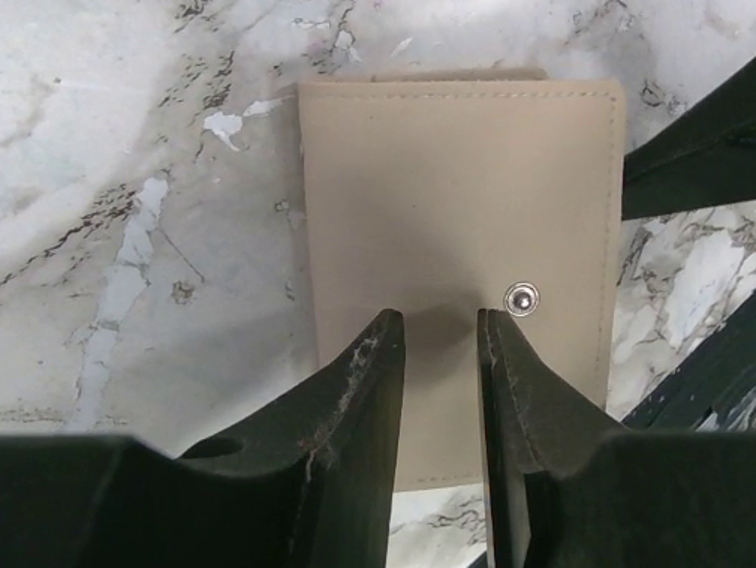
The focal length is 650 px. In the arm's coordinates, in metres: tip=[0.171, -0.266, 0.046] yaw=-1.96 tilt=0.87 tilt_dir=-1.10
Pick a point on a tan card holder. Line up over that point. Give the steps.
Tan card holder: at (463, 170)
Spot straight below the gripper: (419, 310)
Offset right in the picture ~ 0.010 m
Offset up in the picture ~ 0.033 m
Picture right, in the arm's axes = (cos(yaw), sin(yaw)) = (cos(-1.96), sin(-1.96)) = (-0.379, -0.925)
Picture up, in the arm's axes = (-sin(yaw), cos(yaw)) = (0.925, -0.379)
Move = offset right * picture right + offset up * picture up = 0.010 * (-0.379, -0.925) + 0.033 * (0.925, -0.379) = (0.027, -0.022) m
New position = tip + move = (0.171, -0.266) + (0.027, -0.022) = (0.198, -0.288) m
Length of the move = sqrt(0.027**2 + (-0.022)**2) = 0.035 m
Already lined up (within 0.02 m)? 0.035 >= 0.02, so no
